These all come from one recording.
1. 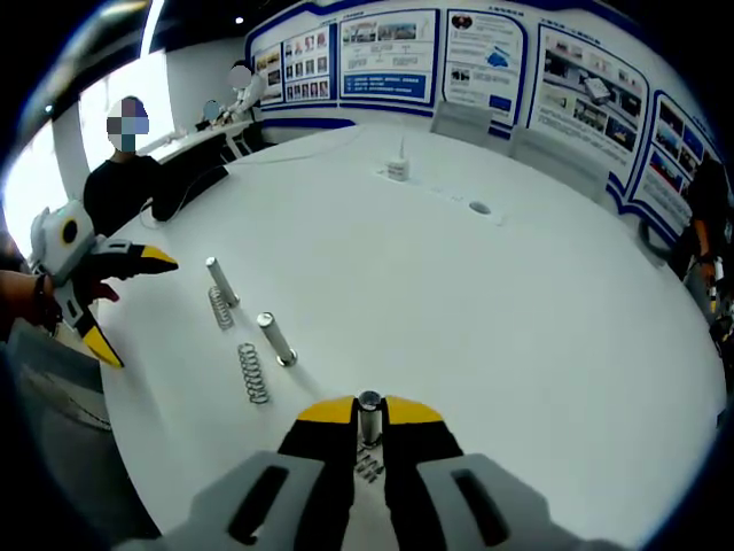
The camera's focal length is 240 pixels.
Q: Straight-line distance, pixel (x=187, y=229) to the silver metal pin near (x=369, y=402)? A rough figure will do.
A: roughly 424 millimeters
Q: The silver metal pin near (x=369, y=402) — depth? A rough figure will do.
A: roughly 115 millimeters
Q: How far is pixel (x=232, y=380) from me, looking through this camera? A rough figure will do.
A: roughly 168 millimeters
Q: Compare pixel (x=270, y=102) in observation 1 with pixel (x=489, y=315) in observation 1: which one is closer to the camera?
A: pixel (x=489, y=315) in observation 1
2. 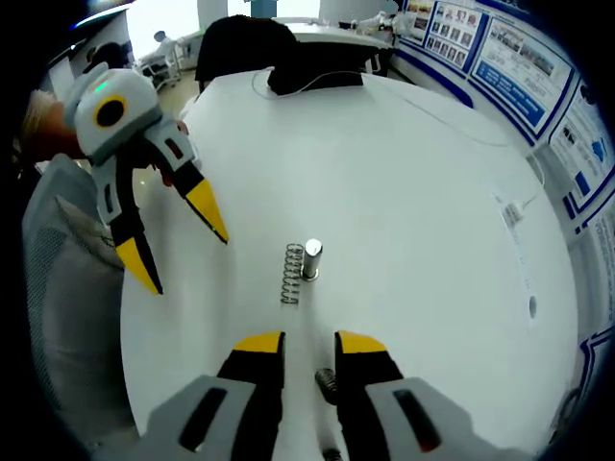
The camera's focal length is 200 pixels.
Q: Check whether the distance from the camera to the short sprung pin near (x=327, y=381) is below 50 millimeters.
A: no
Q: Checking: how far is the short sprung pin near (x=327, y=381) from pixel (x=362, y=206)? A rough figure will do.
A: roughly 175 millimeters
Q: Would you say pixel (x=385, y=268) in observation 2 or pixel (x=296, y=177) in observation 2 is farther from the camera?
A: pixel (x=296, y=177) in observation 2
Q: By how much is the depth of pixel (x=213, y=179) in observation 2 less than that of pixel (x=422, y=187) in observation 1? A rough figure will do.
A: 197 millimeters
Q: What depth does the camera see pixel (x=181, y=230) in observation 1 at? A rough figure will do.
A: roughly 331 millimeters
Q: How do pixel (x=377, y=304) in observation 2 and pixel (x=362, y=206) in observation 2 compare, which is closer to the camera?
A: pixel (x=377, y=304) in observation 2
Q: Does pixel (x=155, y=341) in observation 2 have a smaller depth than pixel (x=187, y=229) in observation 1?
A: yes
